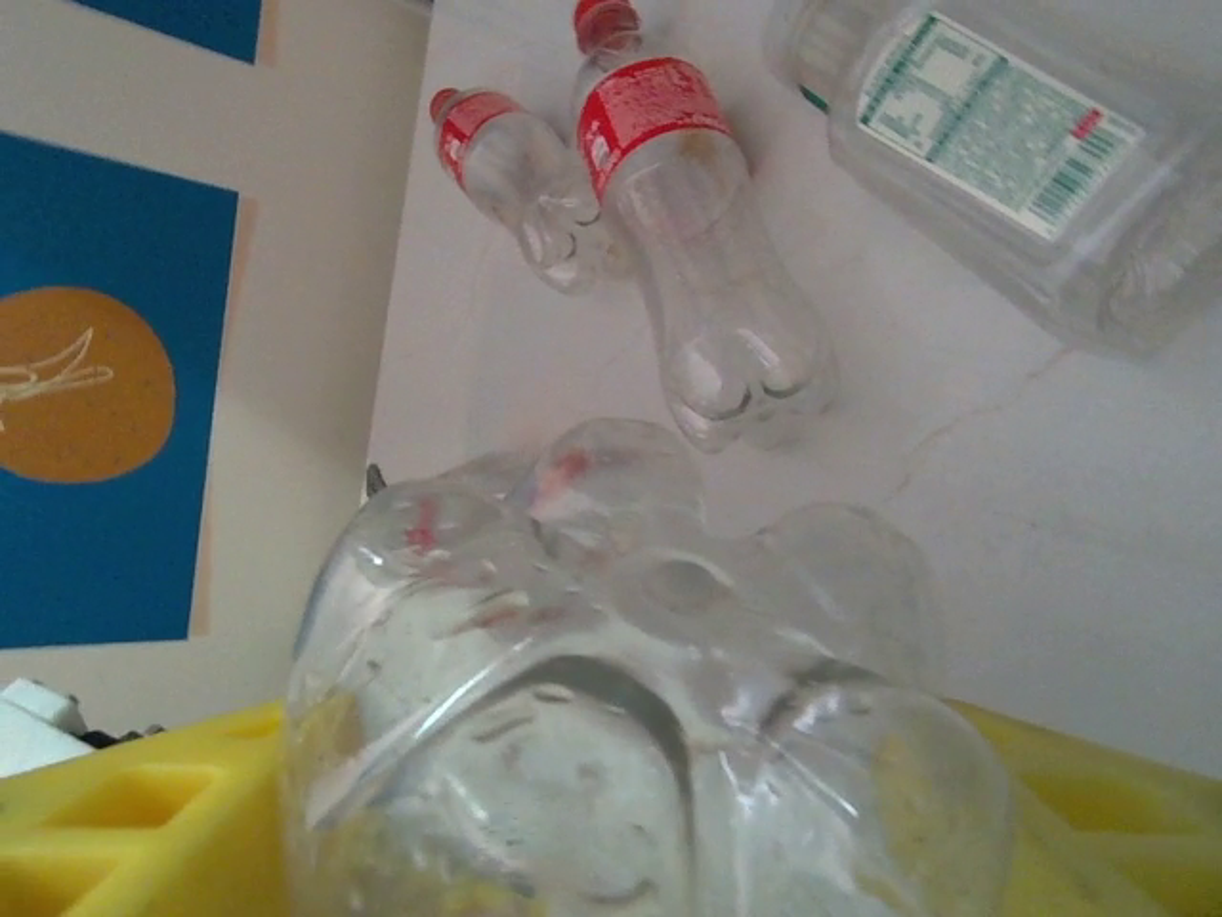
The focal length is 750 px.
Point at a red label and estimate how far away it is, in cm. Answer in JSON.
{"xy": [646, 100], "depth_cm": 29.8}
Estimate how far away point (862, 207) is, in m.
0.27
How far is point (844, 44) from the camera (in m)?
0.23
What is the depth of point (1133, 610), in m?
0.19
